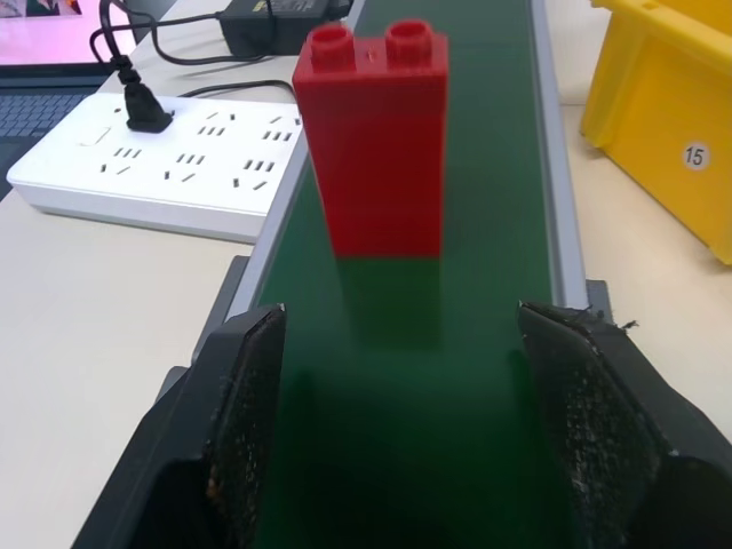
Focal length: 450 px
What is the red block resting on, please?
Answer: The green conveyor-like surface
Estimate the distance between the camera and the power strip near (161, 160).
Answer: Approximately 252 millimeters
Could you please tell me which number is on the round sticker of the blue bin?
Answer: The bin with the round sticker is actually yellow, and the number on it is 15.
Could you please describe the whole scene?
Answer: A red toy block with two studs stands on a glossy green strip with grey rails, between two dark gripper fingers. To the left, a white power strip with a black plug sits on a pale tabletop near a laptop and a black adapter. A yellow plastic bin is on the right.
